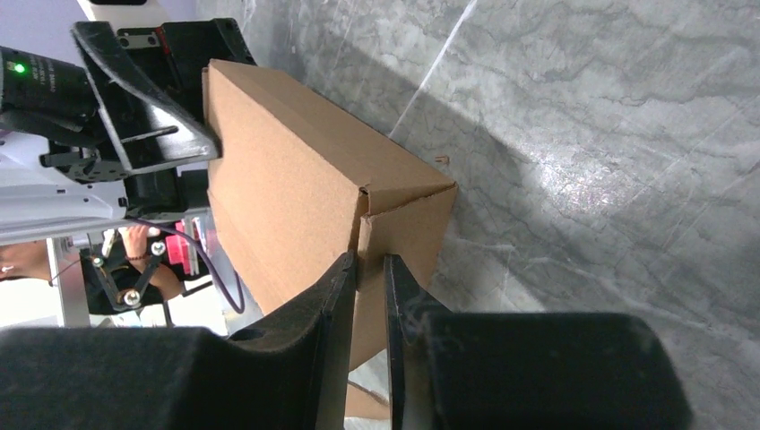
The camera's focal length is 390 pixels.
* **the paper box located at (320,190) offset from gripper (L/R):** 0.022 m to the left.
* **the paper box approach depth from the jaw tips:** 0.029 m.
